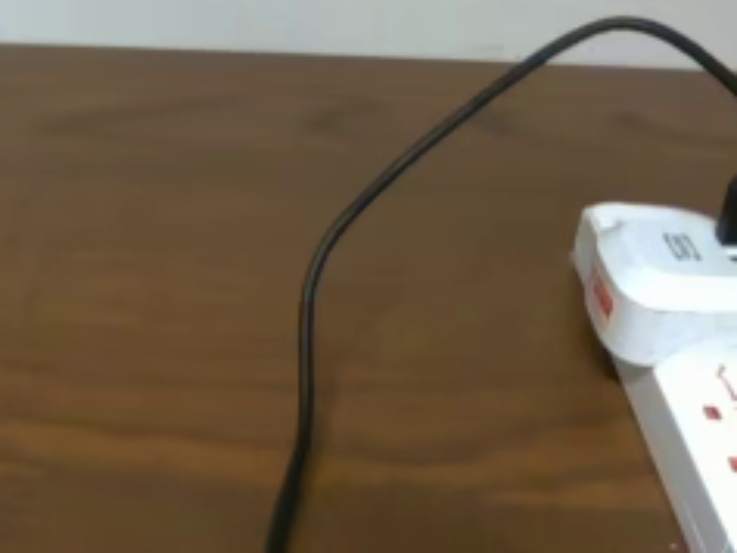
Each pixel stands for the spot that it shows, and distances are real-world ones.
Prompt: How long would a straight line from point x=536, y=97 to point x=399, y=386 be?
Response: 25.5cm

Prompt: Point x=514, y=479 is how far from the camera?
Response: 33.0cm

Prompt: Estimate the camera's range to point x=455, y=212.
Response: 45.7cm

Prompt: If I drew a straight line from point x=101, y=352 to point x=455, y=212, how long would it be?
Response: 17.4cm

Prompt: What's the distance to point x=536, y=97 from the camera position?
Response: 56.0cm

